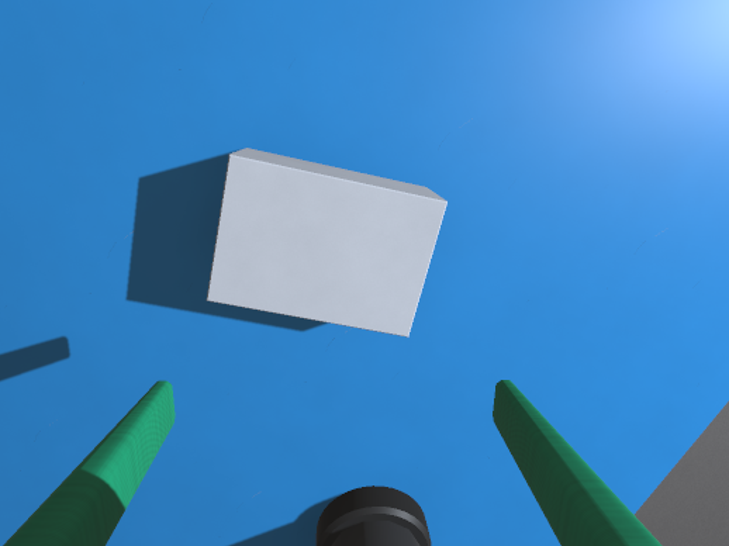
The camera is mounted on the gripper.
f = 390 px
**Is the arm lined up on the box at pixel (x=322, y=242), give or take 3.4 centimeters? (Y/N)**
Y

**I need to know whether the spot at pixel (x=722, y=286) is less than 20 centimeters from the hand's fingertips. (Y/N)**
N

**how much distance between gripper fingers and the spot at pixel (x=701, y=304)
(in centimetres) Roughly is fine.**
Approx. 31 centimeters

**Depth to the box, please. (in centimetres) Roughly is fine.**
Approx. 21 centimeters

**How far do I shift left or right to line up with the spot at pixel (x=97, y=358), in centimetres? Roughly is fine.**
17 centimeters to the left

